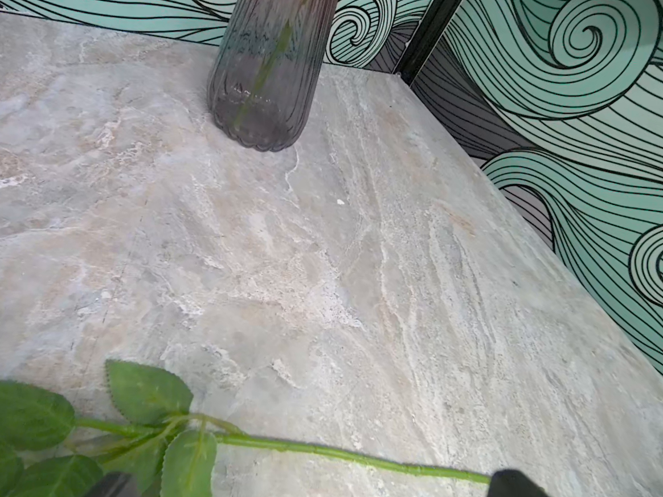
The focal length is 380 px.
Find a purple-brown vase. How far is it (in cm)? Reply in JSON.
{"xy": [270, 54], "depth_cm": 33.4}
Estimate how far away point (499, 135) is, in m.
0.621
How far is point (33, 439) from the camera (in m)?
0.166
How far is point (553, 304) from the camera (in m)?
0.457
